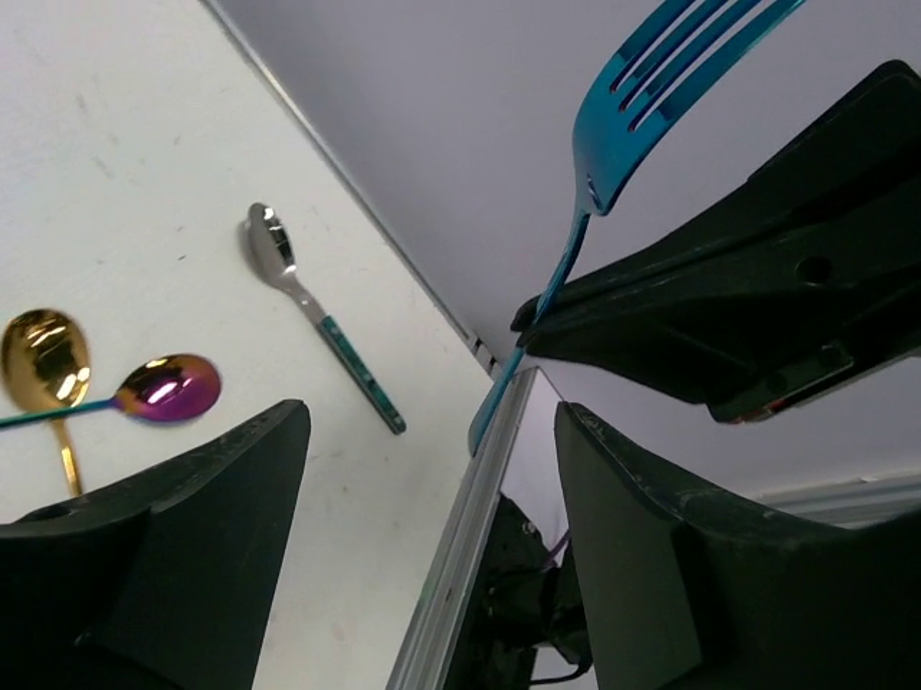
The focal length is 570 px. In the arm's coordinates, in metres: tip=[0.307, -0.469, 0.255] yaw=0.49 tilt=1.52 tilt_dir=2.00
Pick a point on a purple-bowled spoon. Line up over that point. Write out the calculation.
Purple-bowled spoon: pixel (170, 388)
Where the gripper would land: (75, 555)
Offset right in the picture ≈ 0.009 m
Offset up in the picture ≈ 0.089 m
Picture right, in the arm's axes = (cos(yaw), sin(yaw)) = (cos(0.49), sin(0.49)) = (0.882, 0.471)
Picture up, in the arm's axes = (-sin(yaw), cos(yaw)) = (-0.471, 0.882)
Move = offset right × picture right + offset up × picture up = 0.009 × (0.882, 0.471) + 0.089 × (-0.471, 0.882) = (-0.034, 0.083) m
Target = tip + move = (0.307, -0.469) + (-0.034, 0.083) = (0.273, -0.386) m
Distance to move = √((-0.034)² + 0.083²) = 0.090 m
Already lined up (within 0.02 m)? 0.090 ≥ 0.02, so no
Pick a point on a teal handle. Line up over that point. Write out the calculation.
Teal handle: pixel (320, 316)
Where the gripper would land: (75, 555)
Offset right in the picture ≈ 0.105 m
Offset up in the picture ≈ 0.203 m
Picture right, in the arm's axes = (cos(yaw), sin(yaw)) = (cos(0.49), sin(0.49)) = (0.882, 0.471)
Picture up, in the arm's axes = (-sin(yaw), cos(yaw)) = (-0.471, 0.882)
Move = offset right × picture right + offset up × picture up = 0.105 × (0.882, 0.471) + 0.203 × (-0.471, 0.882) = (-0.003, 0.229) m
Target = tip + move = (0.307, -0.469) + (-0.003, 0.229) = (0.304, -0.240) m
Distance to move = √((-0.003)² + 0.229²) = 0.229 m
Already lined up (within 0.02 m)? 0.229 ≥ 0.02, so no
